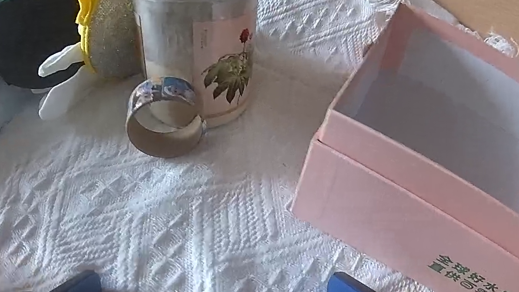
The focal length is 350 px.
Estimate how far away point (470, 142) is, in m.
0.21
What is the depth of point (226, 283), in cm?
15.1
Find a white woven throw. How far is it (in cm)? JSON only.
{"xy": [215, 280], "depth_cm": 15.2}
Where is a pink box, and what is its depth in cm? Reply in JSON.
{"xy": [496, 221], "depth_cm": 10.0}
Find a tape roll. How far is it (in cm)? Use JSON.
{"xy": [171, 133], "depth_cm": 19.0}
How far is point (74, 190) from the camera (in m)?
0.18
